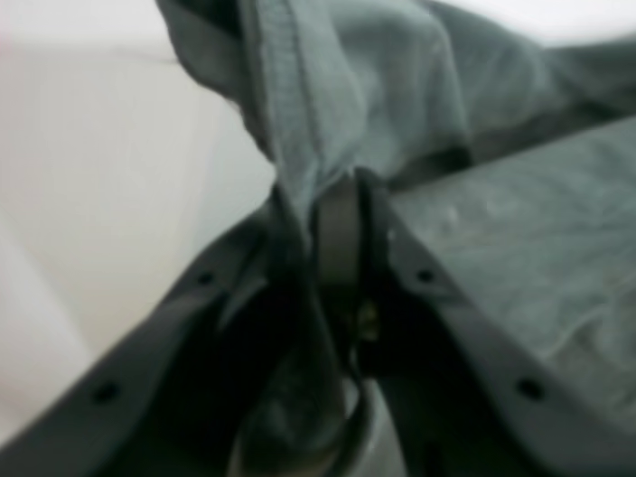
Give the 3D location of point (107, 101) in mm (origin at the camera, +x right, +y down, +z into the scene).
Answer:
(-97, -64, 227)

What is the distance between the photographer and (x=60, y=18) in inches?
8.85

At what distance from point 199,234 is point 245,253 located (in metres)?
0.14

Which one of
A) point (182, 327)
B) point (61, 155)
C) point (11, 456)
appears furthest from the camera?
point (61, 155)

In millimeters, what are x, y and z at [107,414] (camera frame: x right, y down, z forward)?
(-26, 22, 61)

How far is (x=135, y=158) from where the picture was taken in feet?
0.75

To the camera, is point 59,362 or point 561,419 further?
point 59,362

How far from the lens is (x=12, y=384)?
23.9cm

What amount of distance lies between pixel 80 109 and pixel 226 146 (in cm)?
7.0

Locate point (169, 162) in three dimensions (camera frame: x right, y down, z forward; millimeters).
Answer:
(-69, -36, 228)

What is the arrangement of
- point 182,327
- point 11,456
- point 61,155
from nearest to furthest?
point 11,456
point 182,327
point 61,155

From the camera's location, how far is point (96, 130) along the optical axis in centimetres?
22.8

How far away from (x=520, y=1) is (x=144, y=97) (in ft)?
0.57

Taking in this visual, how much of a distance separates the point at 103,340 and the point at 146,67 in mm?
130

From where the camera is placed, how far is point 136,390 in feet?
0.21

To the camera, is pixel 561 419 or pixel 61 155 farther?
pixel 61 155

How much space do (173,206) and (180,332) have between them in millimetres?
164

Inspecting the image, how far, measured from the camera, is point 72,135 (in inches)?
9.01

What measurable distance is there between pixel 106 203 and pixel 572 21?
22.6 cm

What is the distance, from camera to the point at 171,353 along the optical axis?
71 mm

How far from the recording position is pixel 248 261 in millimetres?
97

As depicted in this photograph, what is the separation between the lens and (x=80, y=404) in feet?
0.21

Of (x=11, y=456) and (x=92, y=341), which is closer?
(x=11, y=456)
